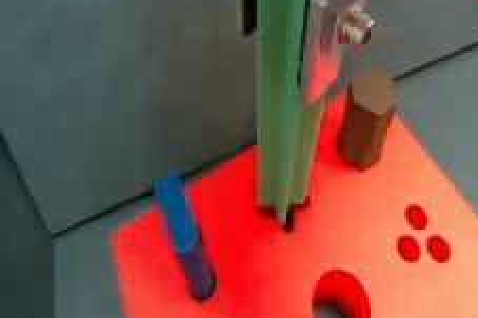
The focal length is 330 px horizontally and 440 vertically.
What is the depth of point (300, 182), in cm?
19.9
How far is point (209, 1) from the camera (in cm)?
30.1
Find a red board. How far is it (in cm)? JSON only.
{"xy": [426, 289], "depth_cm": 20.8}
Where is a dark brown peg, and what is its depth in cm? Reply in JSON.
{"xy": [371, 104], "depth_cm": 21.9}
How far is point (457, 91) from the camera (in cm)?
36.1
